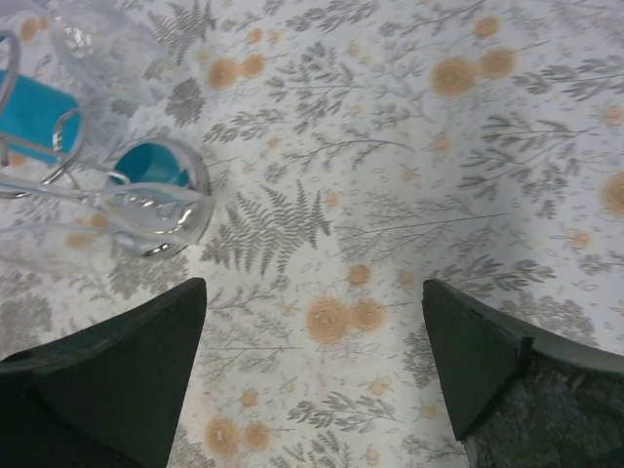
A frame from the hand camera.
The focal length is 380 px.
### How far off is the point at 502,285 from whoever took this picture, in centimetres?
Close to 33.0cm.

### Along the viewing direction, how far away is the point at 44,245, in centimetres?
Maybe 52.5cm.

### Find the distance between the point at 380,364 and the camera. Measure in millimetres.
Roughly 357mm from the viewpoint.

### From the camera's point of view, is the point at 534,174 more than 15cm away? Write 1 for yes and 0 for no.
1

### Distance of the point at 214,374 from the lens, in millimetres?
That's 414mm.

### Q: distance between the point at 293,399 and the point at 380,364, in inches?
approx 3.8in

